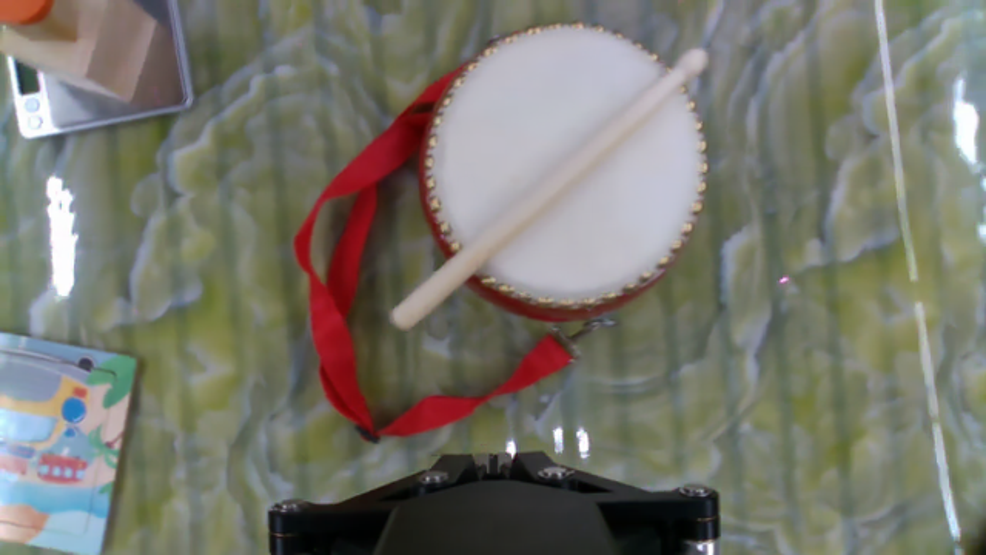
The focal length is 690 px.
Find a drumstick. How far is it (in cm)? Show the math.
Position in the image: (464, 264)
Edge pixels: (395, 325), (706, 53)
Size in the image = sqrt((706 - 395)^2 + (325 - 53)^2) = 413 px
Physical size: about 22.8 cm
Distance = focal length * physical size / size in the image = 690 * 22.8 / 413 = 38.1 cm
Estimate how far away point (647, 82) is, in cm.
39.8
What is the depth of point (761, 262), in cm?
51.1
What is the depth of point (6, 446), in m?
0.50
